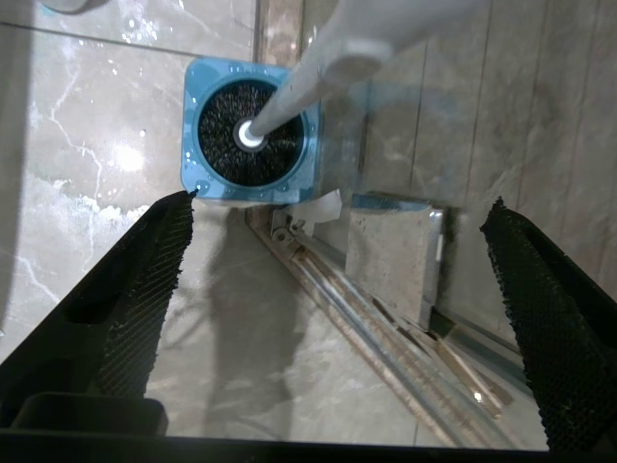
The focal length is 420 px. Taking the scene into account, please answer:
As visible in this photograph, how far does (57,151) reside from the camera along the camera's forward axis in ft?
1.401

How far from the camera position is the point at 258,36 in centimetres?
44.8

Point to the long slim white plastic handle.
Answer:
(299, 96)

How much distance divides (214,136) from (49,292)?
0.287 meters

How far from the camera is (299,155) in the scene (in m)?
0.325

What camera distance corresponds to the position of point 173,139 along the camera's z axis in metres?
0.457

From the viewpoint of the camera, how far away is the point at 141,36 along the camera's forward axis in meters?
0.435

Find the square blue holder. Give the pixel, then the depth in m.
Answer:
(195, 161), 0.301 m

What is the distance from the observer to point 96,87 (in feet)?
1.410

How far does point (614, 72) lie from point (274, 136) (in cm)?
49.8

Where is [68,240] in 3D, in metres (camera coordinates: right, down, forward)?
(-0.261, 0.009, 0.441)

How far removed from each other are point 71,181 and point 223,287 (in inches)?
7.99

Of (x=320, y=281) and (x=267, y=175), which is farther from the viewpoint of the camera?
(x=320, y=281)

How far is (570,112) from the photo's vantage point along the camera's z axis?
52.6 centimetres

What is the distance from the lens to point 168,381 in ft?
1.617

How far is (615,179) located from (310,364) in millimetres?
473

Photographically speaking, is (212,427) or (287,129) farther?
(212,427)

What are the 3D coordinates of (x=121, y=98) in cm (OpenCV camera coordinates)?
(-20.0, -14.3, 43.7)
